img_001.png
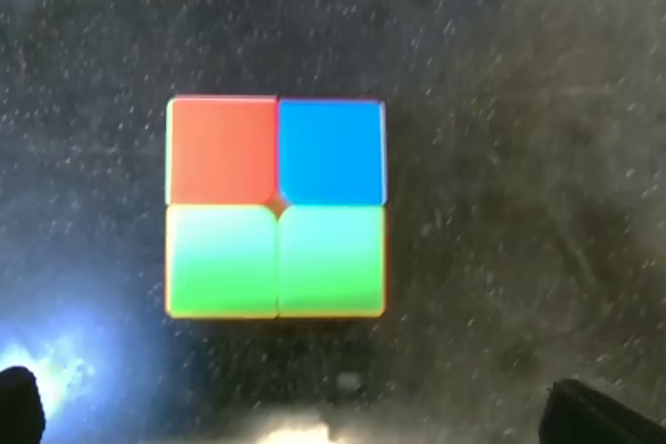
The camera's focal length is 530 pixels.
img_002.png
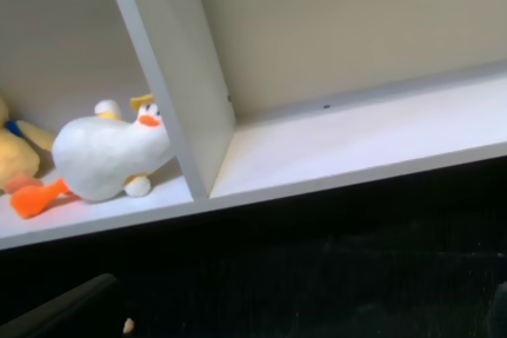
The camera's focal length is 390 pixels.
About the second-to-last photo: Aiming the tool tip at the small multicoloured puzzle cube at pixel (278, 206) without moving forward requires 0.2 inches to the left and 0.8 inches up.
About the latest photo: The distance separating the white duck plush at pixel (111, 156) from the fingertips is 11.5 inches.
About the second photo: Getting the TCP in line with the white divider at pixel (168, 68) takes 4.2 inches to the left and 0.1 inches up.
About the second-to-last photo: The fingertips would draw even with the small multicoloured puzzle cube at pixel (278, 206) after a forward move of 1.3 inches.
